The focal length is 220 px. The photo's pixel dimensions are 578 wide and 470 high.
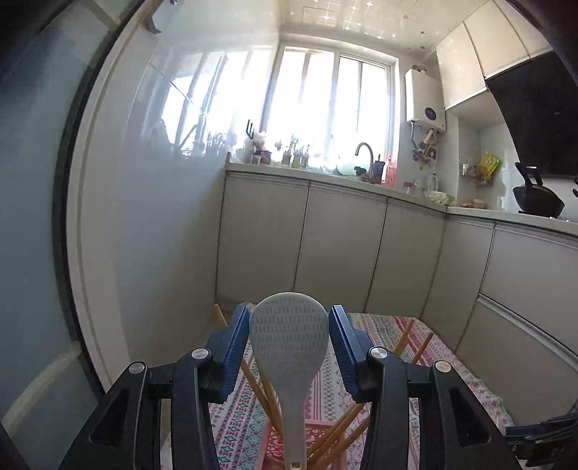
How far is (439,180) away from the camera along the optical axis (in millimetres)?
1423

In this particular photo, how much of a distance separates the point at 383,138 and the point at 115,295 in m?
1.97

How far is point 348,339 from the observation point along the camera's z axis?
0.09 metres

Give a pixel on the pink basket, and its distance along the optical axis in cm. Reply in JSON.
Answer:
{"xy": [322, 427], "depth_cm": 16.7}

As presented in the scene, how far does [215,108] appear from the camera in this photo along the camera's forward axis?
678 millimetres

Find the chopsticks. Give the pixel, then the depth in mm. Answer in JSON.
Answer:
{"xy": [262, 400], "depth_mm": 165}

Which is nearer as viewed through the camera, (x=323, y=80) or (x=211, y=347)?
(x=211, y=347)

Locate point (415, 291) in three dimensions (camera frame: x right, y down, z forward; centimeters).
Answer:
(71.8, 21.4, 112.1)

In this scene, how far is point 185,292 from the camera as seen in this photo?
73.9cm

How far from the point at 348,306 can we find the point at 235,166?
2.979 feet

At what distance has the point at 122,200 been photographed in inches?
13.57

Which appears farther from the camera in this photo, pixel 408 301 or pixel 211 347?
pixel 408 301

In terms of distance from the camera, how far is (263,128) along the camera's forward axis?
155.6cm

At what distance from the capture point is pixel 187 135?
0.55 meters

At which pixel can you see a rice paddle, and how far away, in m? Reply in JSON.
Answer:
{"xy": [289, 365], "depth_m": 0.110}

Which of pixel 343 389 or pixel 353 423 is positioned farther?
pixel 343 389

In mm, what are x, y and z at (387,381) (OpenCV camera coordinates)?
(32, 42, 60)

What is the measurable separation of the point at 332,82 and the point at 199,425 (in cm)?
211.9

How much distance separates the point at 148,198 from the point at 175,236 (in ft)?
0.62

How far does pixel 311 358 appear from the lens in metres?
0.11
